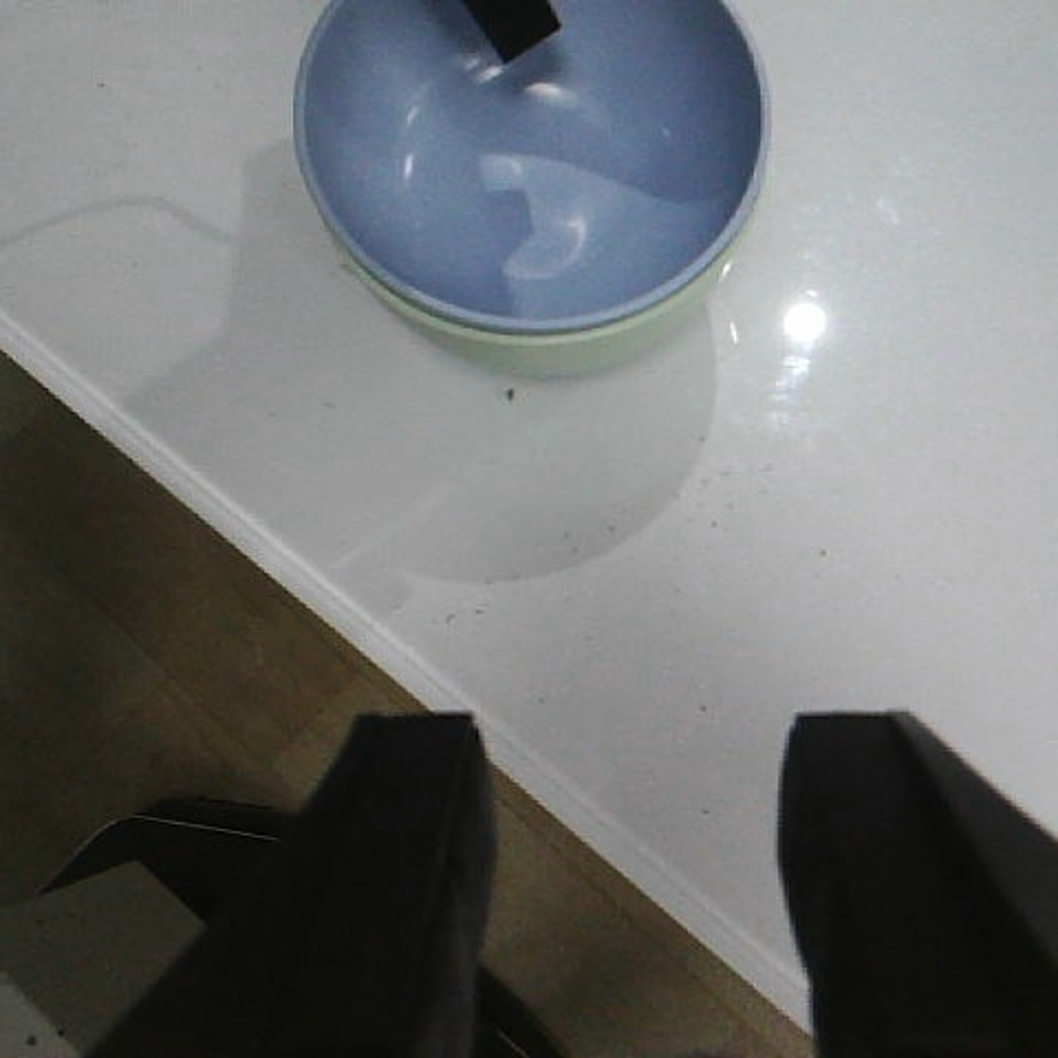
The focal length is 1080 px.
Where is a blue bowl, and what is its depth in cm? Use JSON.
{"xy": [545, 192], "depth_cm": 37.7}
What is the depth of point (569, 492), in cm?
34.6
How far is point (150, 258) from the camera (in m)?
0.384
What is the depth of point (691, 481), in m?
0.346
